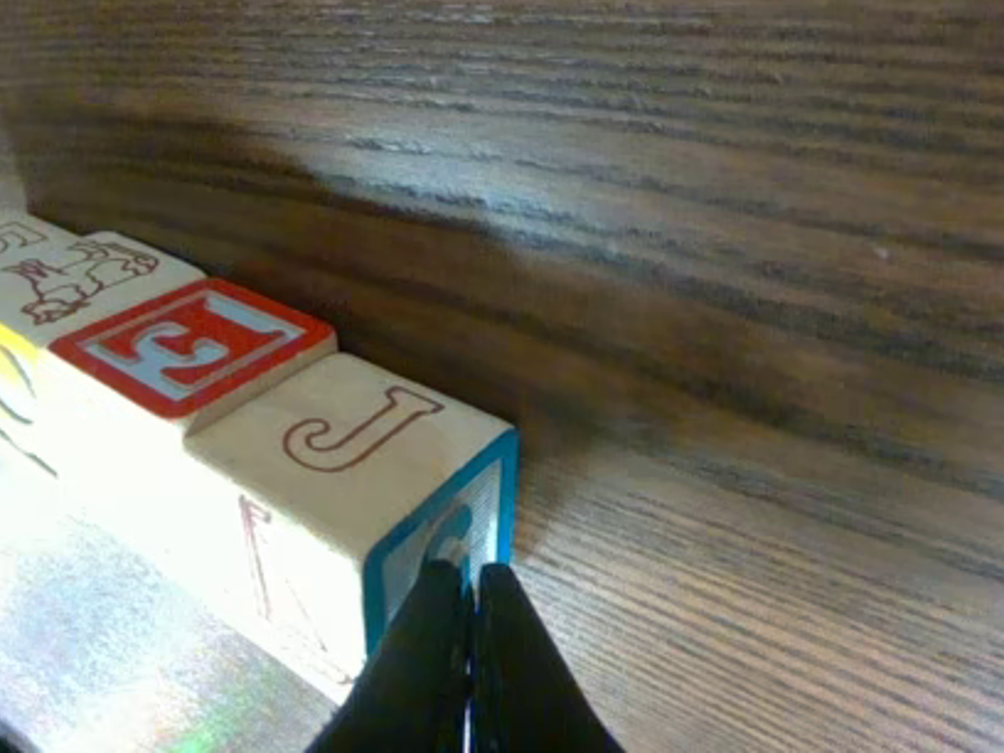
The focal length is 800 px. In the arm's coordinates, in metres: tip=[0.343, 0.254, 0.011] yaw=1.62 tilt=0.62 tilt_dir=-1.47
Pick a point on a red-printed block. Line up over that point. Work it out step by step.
Red-printed block: at (210, 343)
Where the gripper would land: (545, 511)
Offset right in the image ≈ -0.047 m
Offset up in the image ≈ 0.019 m
Image right, in the arm's axes = (cos(yaw), sin(yaw)) = (cos(1.62), sin(1.62)) = (-0.049, 0.999)
Image up, in the arm's axes = (-sin(yaw), cos(yaw)) = (-0.999, -0.049)
Move = offset right × image right + offset up × image up = -0.047 × (-0.049, 0.999) + 0.019 × (-0.999, -0.049) = (-0.017, -0.048) m
New position = tip + move = (0.343, 0.254) + (-0.017, -0.048) = (0.326, 0.206) m
Length of the move = √((-0.017)² + (-0.048)²) = 0.051 m
Lined up to begin with (within 0.02 m)? 0.051 ≥ 0.02, so no
